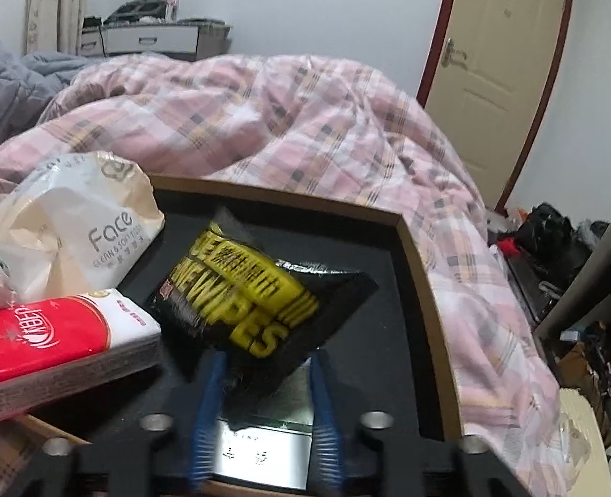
Input: How far into the scene is the red tissue pack @ (50, 341), counting from the camera?
a) 102 millimetres b) 206 millimetres c) 417 millimetres d) 51 millimetres
Output: a
Input: Now find how far the red tissue pack @ (50, 341) is from the cream tissue pack @ (89, 228).
a) 144 millimetres b) 96 millimetres c) 216 millimetres
Output: b
Input: Does the cream tissue pack @ (89, 228) appear closer to the camera than the spot at (367, 241) in this picture?
a) No b) Yes
Output: b
Input: How far apart are the spot at (476, 286) and the spot at (157, 97) in real space, point to point?
a) 209 millimetres b) 428 millimetres
Output: b
Input: 100 millimetres: is the spot at (157, 97) farther than that from the camera?
a) Yes b) No
Output: a
